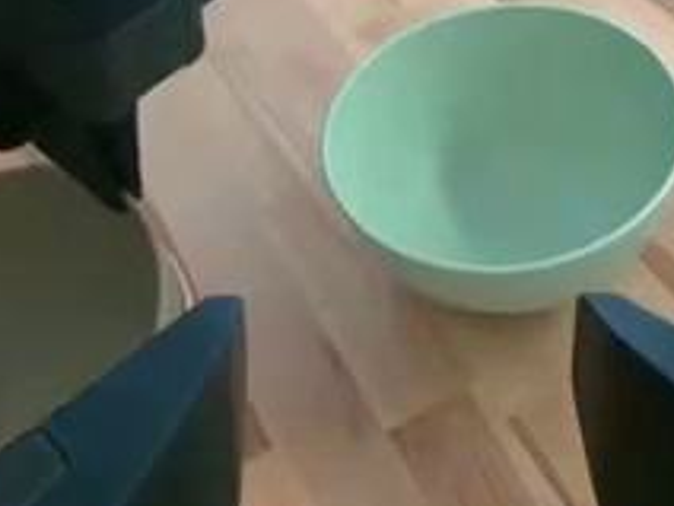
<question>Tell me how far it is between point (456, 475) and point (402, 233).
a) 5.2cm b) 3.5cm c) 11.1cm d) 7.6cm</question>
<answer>c</answer>
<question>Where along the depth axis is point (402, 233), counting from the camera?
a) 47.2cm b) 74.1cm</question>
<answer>a</answer>
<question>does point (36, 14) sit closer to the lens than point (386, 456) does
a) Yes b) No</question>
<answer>a</answer>
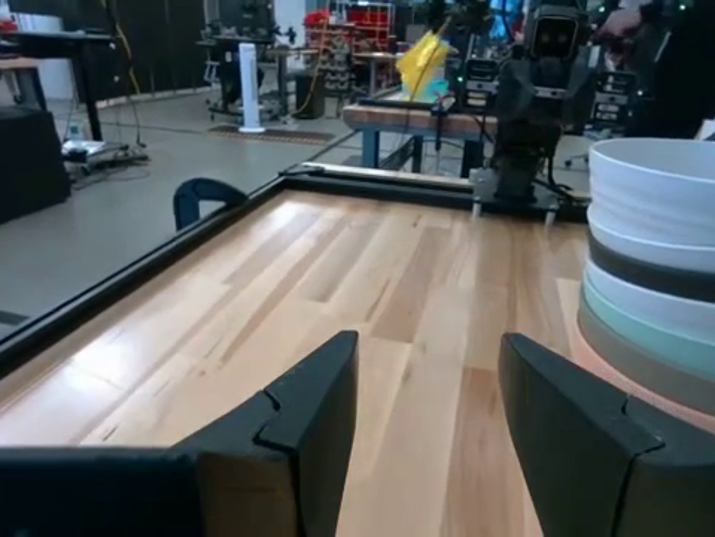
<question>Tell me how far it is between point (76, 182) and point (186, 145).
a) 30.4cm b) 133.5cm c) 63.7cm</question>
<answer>b</answer>
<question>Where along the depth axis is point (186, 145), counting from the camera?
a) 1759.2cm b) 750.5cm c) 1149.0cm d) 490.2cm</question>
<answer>d</answer>
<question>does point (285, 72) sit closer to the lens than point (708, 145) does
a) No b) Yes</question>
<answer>a</answer>
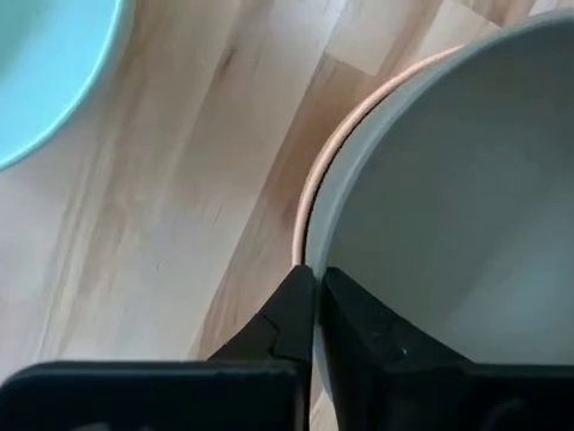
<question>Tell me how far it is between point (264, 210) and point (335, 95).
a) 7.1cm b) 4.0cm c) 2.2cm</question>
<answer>a</answer>
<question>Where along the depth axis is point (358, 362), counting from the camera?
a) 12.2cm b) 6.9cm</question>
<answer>b</answer>
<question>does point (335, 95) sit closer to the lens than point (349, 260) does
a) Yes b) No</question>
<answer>b</answer>
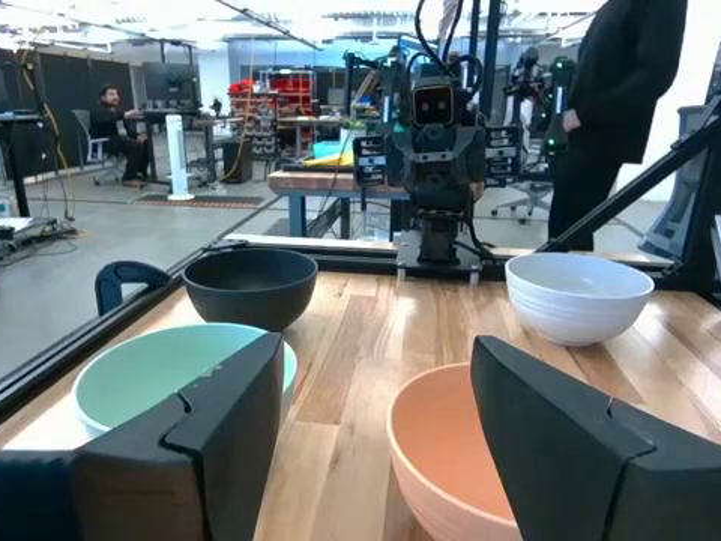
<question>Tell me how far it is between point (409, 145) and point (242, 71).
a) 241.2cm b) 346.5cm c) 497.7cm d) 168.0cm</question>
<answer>c</answer>
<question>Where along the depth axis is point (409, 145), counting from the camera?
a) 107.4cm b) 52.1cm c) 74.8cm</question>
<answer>b</answer>
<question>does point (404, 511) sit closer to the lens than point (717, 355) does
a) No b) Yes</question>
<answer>b</answer>
